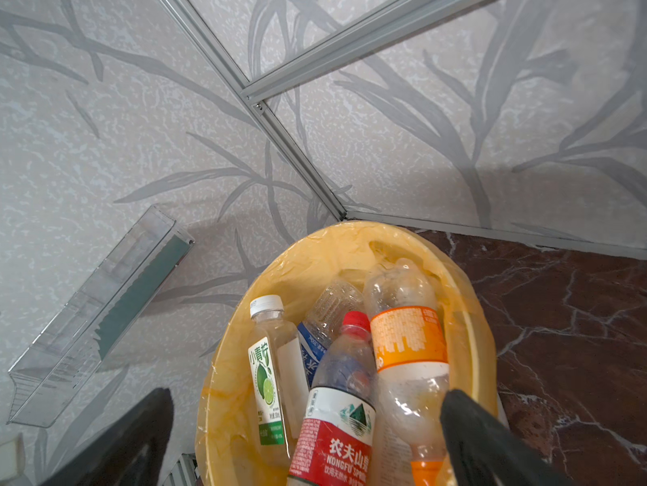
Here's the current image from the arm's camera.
### How far away does the spot at (391, 115) sit from the point where this was shot? [millimeters] Reply in plain English.
The scene depth at the spot at (391, 115) is 465 millimetres.

### In this picture, how far from the camera is the spot at (586, 38)? [millimeters] Reply in plain English.
The spot at (586, 38) is at a depth of 277 millimetres.

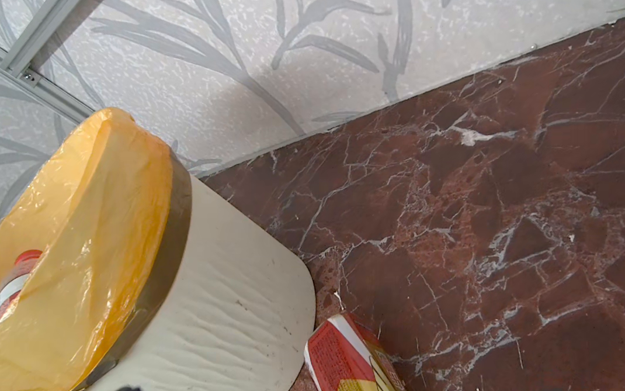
### How far away does the spot at (498, 128) sit from the point where this was shot? [millimeters] Reply in plain English.
The scene depth at the spot at (498, 128) is 447 millimetres.

### In this picture, how far from the camera is the spot at (537, 52)? [millimeters] Reply in plain English.
The spot at (537, 52) is at a depth of 460 millimetres.

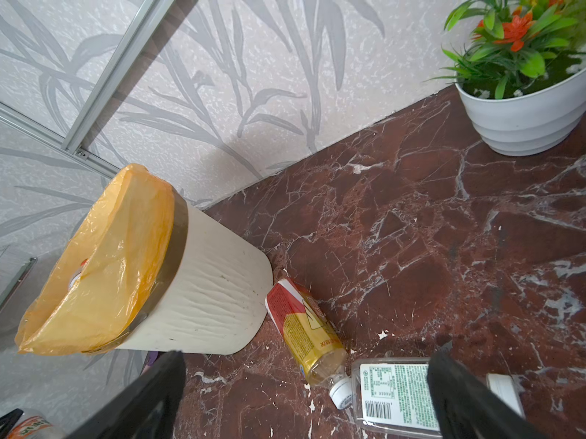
### How far away does the spot at (303, 99) sit from the point where this was shot? [millimeters] Reply in plain English.
The scene depth at the spot at (303, 99) is 537 millimetres.

### In this picture, how far from the camera is the spot at (26, 23)? [millimeters] Reply in plain English.
The spot at (26, 23) is at a depth of 490 millimetres.

